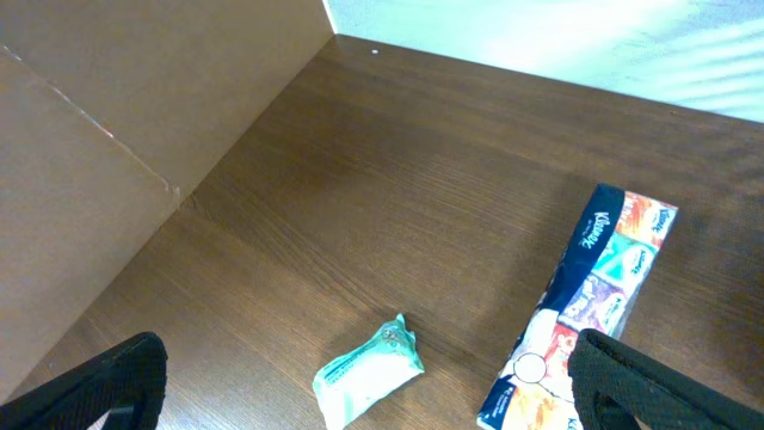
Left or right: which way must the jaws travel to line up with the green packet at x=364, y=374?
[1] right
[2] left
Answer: 2
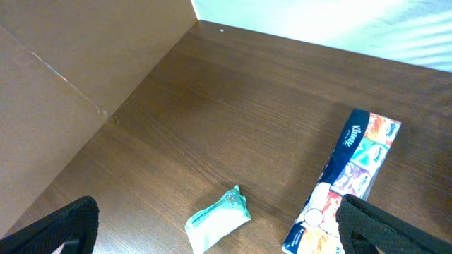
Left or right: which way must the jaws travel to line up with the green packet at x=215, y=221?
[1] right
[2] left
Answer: 2
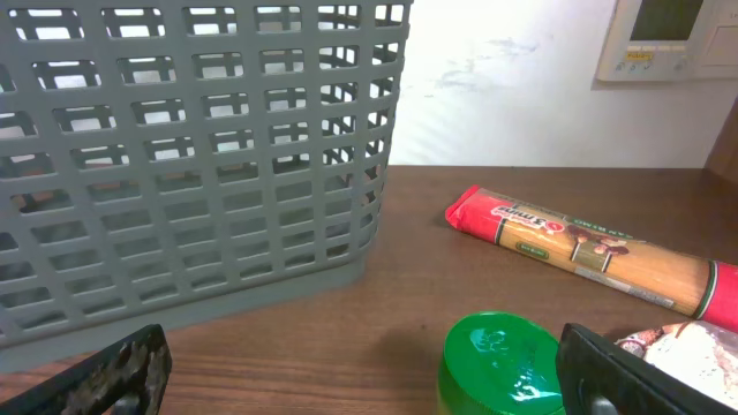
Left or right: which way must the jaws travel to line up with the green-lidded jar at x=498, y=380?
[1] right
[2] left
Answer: 1
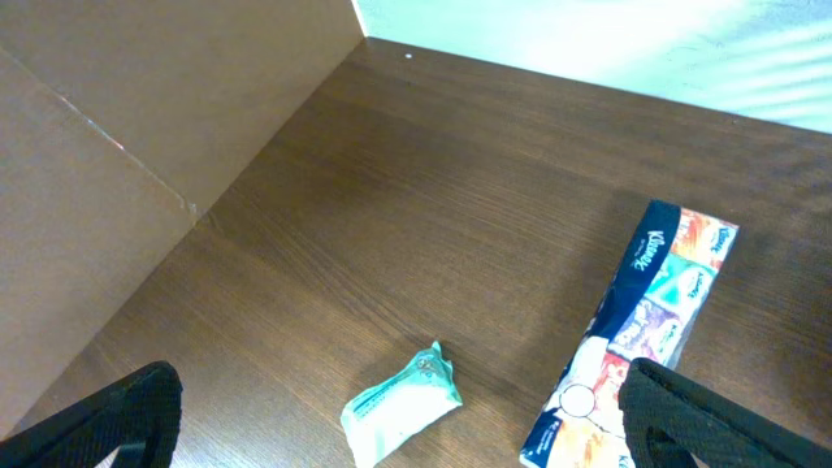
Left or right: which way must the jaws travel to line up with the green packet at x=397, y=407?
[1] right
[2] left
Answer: 2
